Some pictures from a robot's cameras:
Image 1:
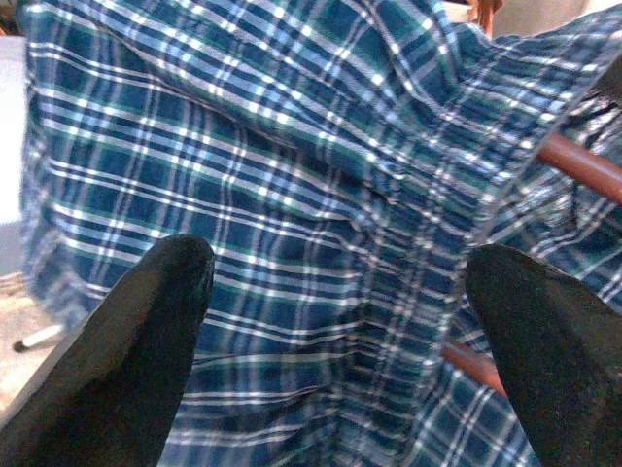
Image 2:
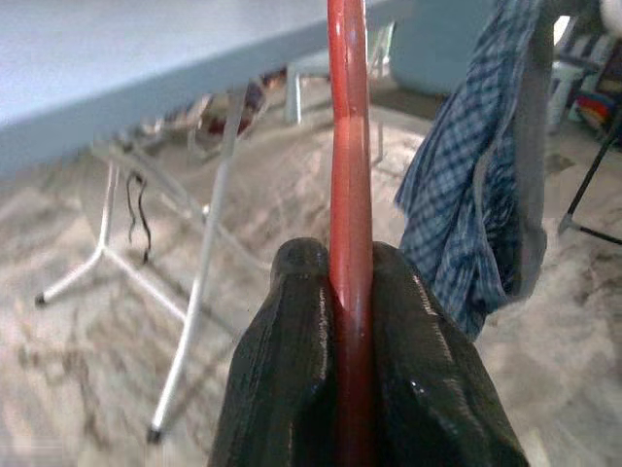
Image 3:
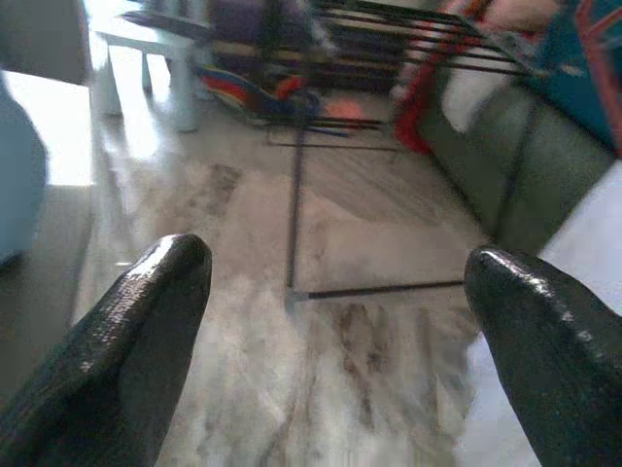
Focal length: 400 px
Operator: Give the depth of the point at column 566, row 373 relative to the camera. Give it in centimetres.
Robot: 6.5cm
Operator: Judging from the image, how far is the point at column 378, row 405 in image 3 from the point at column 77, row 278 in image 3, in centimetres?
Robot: 63.0cm
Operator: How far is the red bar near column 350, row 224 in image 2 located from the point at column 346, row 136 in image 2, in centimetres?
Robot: 2.3cm
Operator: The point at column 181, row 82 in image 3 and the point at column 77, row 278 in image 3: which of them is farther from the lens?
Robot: the point at column 181, row 82 in image 3
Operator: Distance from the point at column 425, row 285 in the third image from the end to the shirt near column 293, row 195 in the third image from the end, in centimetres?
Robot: 5.6cm
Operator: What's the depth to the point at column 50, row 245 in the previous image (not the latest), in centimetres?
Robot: 122.5cm
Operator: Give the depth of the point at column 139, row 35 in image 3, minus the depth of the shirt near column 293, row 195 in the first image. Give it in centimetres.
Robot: 103.3cm
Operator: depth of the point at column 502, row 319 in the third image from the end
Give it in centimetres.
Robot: 8.4cm
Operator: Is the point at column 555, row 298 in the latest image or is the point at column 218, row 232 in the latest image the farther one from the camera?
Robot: the point at column 218, row 232 in the latest image
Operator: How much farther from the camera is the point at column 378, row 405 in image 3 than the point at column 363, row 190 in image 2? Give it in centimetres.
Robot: 73.7cm
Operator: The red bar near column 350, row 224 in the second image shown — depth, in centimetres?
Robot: 8.0cm
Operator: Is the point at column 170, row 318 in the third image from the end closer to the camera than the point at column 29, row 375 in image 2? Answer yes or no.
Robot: yes
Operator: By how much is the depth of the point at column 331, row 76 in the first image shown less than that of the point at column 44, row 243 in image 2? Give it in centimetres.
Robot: 109.7cm
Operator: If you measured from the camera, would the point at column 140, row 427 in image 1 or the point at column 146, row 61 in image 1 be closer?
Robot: the point at column 140, row 427 in image 1
